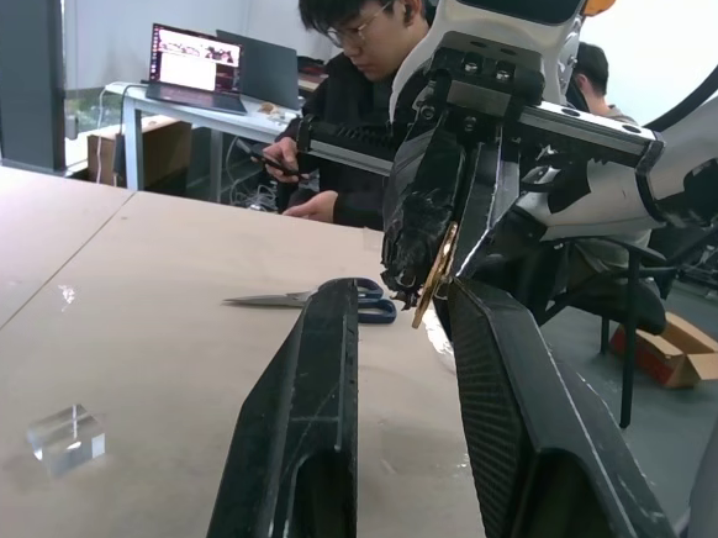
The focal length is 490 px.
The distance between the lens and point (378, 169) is 0.185 m.
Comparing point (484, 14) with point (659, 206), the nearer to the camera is point (484, 14).
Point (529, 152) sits 0.159 m from the camera.
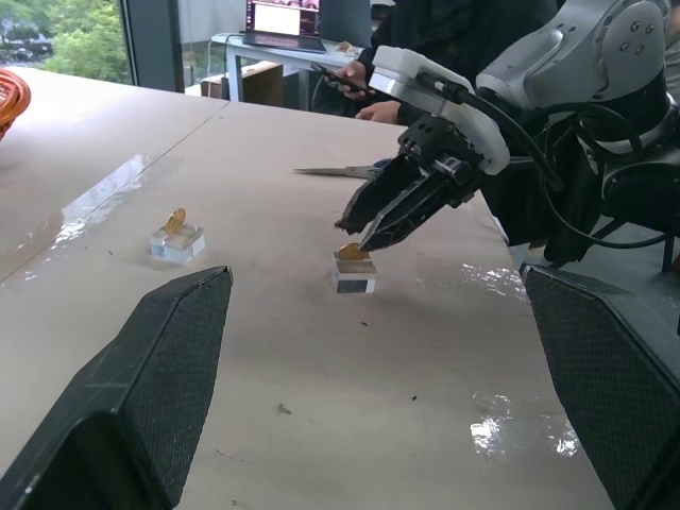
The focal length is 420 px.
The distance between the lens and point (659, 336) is 0.065 m.
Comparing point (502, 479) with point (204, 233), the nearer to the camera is point (502, 479).
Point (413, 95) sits 0.240 m from the camera.
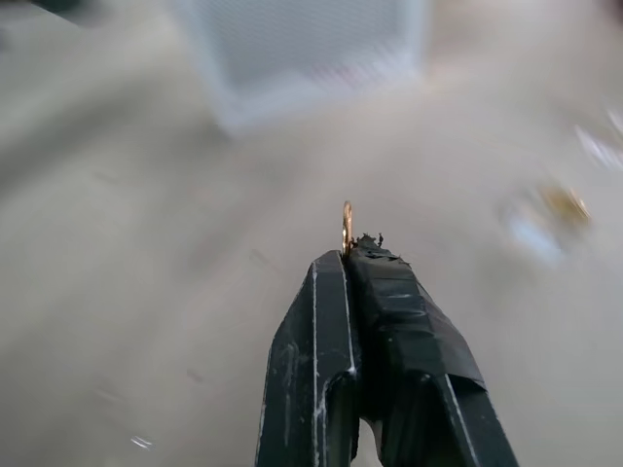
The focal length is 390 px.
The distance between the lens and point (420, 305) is 0.066 m.
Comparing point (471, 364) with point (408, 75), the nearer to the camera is point (471, 364).
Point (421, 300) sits 0.068 m from the camera.
